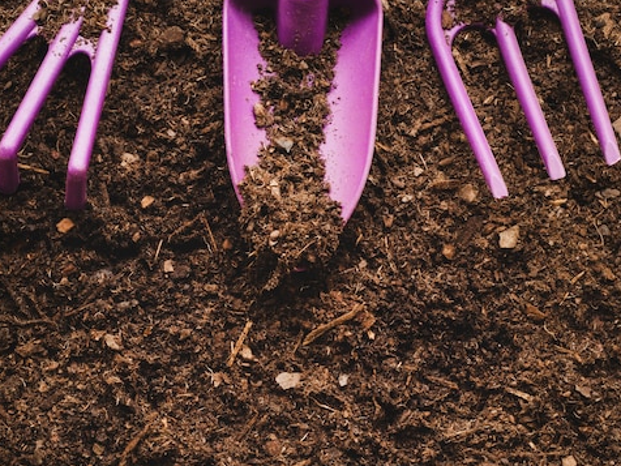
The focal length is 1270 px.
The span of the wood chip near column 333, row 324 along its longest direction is 36 millimetres.
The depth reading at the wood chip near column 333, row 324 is 639 millimetres.
